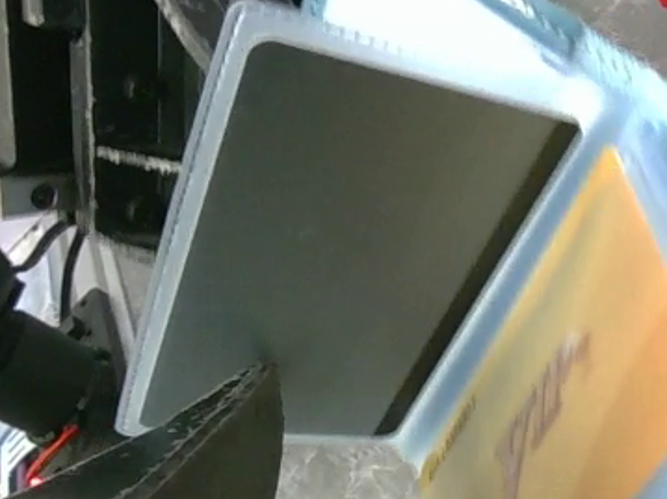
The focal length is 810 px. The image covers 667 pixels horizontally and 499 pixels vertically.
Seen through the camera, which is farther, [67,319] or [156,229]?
[67,319]

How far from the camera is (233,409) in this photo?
0.386ft

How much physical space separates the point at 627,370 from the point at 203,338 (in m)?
0.069

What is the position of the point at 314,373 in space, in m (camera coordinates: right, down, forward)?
(-0.003, 0.022, 0.142)

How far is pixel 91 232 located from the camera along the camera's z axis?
206 mm

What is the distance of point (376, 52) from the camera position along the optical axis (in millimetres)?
111

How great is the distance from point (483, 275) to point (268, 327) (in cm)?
3.7

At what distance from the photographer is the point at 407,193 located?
122mm

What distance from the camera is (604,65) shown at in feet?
0.389

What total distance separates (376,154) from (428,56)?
1.37 inches

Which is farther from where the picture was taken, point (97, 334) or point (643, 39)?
point (97, 334)

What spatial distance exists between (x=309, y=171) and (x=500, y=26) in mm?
43

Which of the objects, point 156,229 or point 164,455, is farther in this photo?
point 156,229

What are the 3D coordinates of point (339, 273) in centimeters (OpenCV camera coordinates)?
(0.1, 0.4, 13.0)

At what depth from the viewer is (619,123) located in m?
0.111

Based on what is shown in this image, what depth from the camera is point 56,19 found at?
18.8cm

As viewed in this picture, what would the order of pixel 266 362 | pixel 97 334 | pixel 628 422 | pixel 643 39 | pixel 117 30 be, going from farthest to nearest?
pixel 97 334
pixel 643 39
pixel 117 30
pixel 266 362
pixel 628 422

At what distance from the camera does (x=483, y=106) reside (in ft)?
0.376

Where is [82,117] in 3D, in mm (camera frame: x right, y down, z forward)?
(-56, -30, 197)

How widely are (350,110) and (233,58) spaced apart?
0.017 m

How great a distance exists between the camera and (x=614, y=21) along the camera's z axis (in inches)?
15.93

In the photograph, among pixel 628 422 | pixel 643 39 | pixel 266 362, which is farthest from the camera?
pixel 643 39
